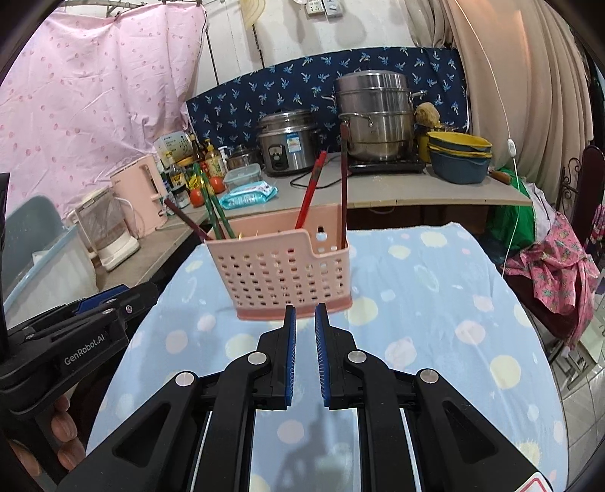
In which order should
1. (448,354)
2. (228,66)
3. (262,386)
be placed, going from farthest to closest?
1. (228,66)
2. (448,354)
3. (262,386)

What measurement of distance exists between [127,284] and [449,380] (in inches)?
24.58

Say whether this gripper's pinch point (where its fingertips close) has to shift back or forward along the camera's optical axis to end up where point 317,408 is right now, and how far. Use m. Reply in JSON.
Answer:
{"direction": "forward", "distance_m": 0.094}

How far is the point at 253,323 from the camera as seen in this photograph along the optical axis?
34.6cm

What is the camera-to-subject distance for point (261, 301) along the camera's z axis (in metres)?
0.334

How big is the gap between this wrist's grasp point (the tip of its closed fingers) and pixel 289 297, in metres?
0.200

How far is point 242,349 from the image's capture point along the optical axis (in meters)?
0.306

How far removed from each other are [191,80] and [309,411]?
1528 mm

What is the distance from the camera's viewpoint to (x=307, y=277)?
309mm

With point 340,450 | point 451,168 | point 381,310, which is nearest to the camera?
point 340,450

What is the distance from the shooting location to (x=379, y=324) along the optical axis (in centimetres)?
30.7

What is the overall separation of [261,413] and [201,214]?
2.017ft

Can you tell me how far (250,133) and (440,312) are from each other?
1.187m

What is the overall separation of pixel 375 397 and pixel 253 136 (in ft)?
4.220

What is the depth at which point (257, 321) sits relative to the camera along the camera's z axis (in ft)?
1.141

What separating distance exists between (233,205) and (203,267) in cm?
29.2

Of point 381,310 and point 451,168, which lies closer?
point 381,310

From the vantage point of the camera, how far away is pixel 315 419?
213 mm

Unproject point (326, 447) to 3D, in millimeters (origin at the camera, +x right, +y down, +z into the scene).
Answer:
(23, 203, 183)

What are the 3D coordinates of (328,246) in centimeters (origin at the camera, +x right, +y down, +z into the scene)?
(3.6, -1.2, 34.8)

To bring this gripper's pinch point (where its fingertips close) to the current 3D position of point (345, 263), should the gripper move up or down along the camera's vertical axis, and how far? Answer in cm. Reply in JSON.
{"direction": "up", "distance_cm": 2.5}

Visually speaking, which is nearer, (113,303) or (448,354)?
(113,303)

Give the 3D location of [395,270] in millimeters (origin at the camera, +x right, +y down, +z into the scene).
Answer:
(160, 29, 390)

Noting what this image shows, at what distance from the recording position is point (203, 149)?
114.1 cm

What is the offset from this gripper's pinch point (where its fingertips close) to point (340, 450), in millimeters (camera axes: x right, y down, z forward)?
(37, 166, 49)

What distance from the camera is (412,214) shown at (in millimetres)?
696

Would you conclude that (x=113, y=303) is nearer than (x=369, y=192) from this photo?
Yes
